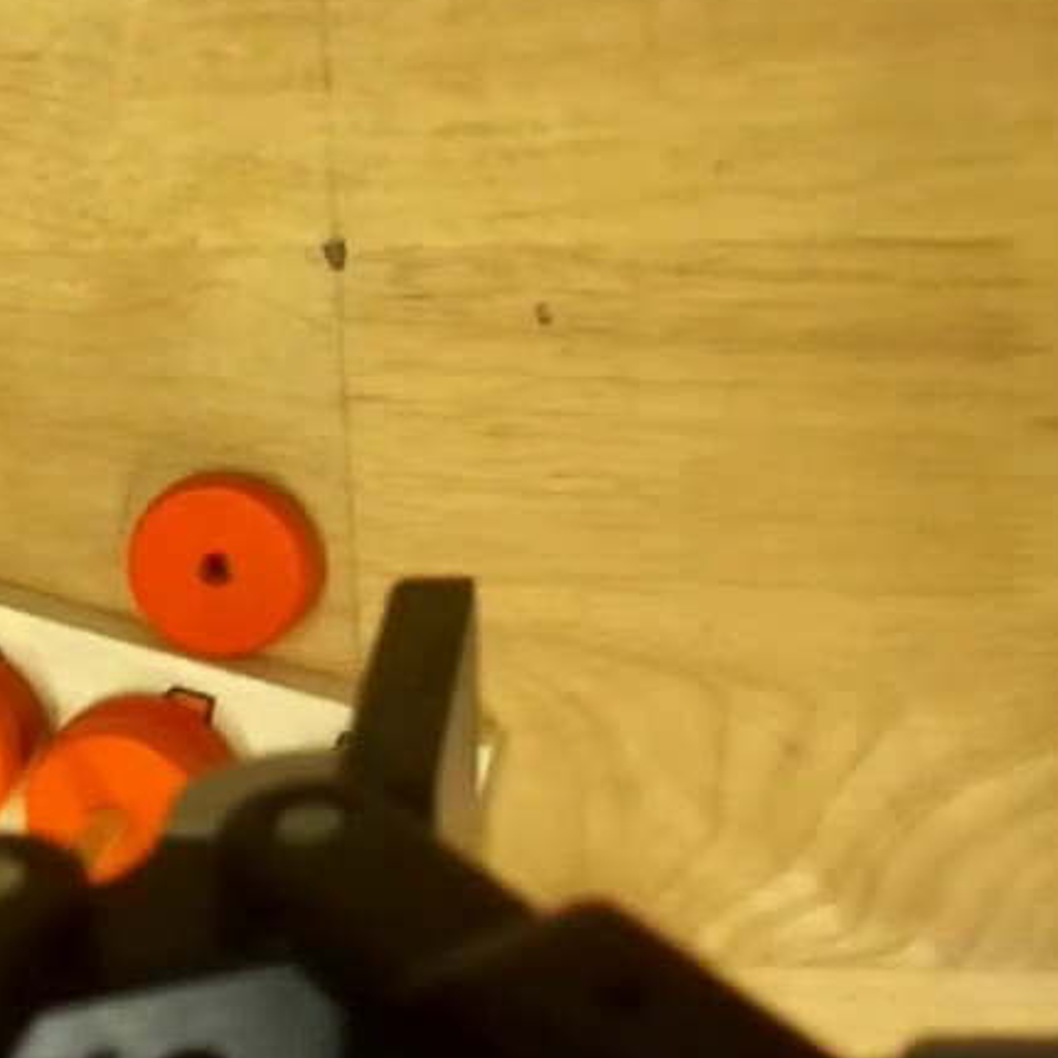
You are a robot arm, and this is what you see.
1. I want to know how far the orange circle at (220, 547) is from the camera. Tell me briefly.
The range from the camera to the orange circle at (220, 547) is 0.356 metres.
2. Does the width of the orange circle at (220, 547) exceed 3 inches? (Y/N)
N
